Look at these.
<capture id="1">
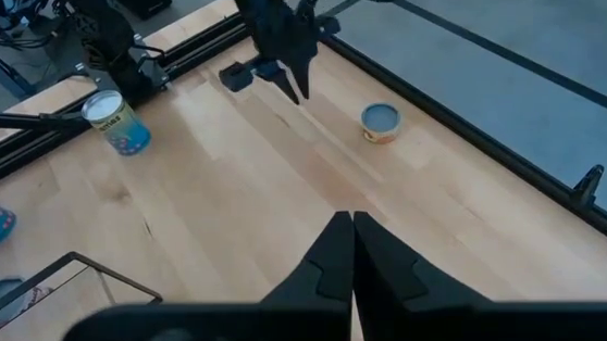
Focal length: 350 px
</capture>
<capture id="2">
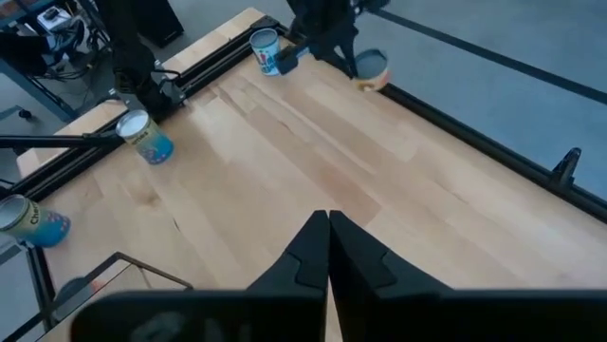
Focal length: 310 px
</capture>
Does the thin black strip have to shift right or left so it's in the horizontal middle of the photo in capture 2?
left
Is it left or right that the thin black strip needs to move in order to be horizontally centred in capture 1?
left
